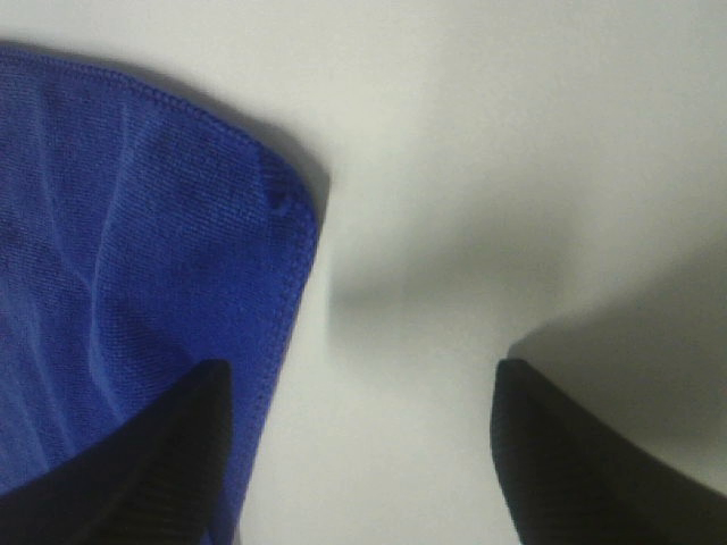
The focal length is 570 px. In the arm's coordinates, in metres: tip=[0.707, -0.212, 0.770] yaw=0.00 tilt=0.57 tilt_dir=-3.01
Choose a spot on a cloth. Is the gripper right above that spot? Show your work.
Cloth: pixel (157, 233)
Where the gripper would land: (427, 332)
Offset right in the picture ≈ -0.079 m
Offset up in the picture ≈ 0.015 m
Picture right, in the arm's axes = (cos(yaw), sin(yaw)) = (cos(0.00), sin(0.00)) = (1.000, 0.000)
Picture up, in the arm's axes = (-sin(yaw), cos(yaw)) = (0.000, 1.000)
Move = offset right × picture right + offset up × picture up = -0.079 × (1.000, 0.000) + 0.015 × (0.000, 1.000) = (-0.079, 0.015) m
New position = tip + move = (0.707, -0.212) + (-0.079, 0.015) = (0.628, -0.197) m
Distance to move = √((-0.079)² + 0.015²) = 0.080 m
Lined up (within 0.02 m)? 0.080 ≥ 0.02, so no
